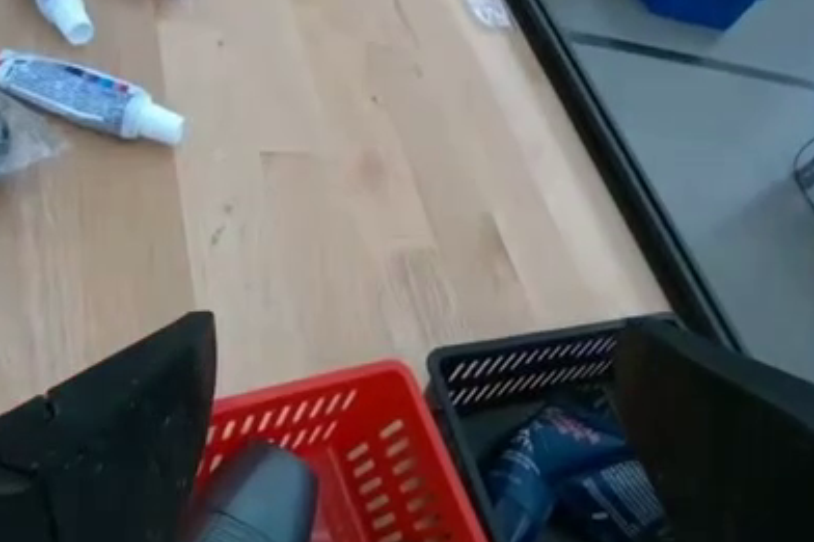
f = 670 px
Straight-line distance, gripper fingertips to the red basket at (354, 439), in cm? Format: JSON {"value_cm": 17}
